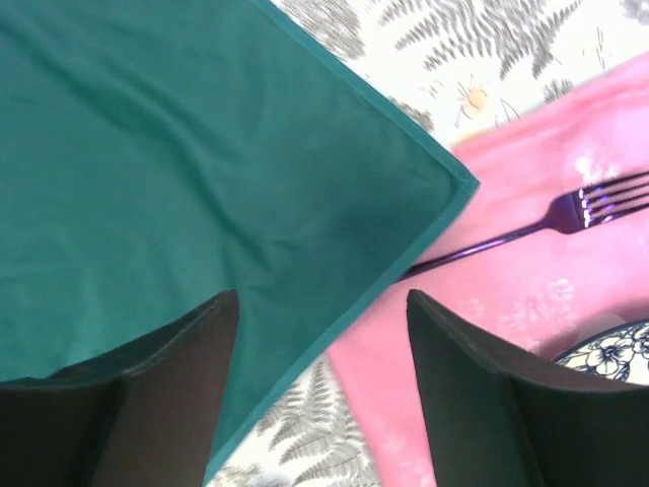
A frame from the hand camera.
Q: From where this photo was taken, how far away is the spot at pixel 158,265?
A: 28 cm
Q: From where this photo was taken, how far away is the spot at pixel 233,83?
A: 26 cm
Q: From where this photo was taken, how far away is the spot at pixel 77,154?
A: 28 cm
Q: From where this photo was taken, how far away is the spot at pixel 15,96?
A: 29 cm
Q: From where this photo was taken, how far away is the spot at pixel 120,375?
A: 7 cm
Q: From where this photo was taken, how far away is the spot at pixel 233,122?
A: 26 cm
